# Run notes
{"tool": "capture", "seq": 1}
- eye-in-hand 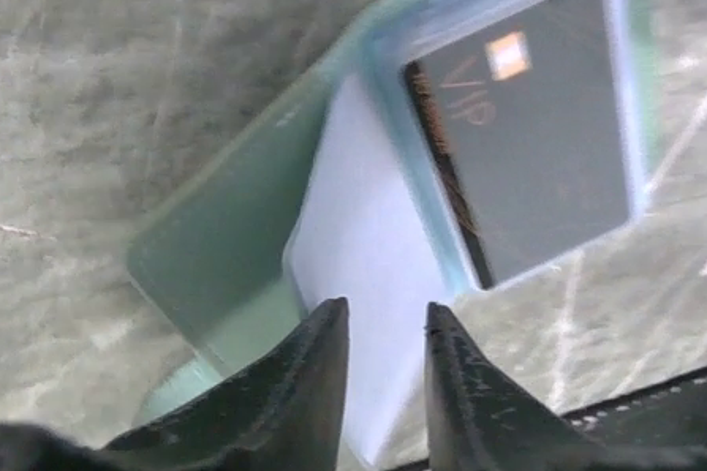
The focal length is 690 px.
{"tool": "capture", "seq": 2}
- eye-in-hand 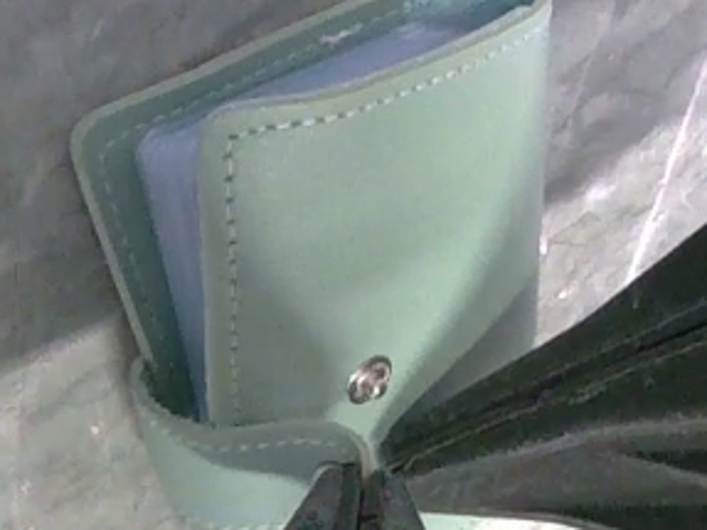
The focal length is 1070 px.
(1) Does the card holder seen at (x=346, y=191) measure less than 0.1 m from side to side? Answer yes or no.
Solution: Yes
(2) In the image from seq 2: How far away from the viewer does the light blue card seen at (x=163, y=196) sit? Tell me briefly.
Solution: The light blue card seen at (x=163, y=196) has a depth from the camera of 0.147 m.
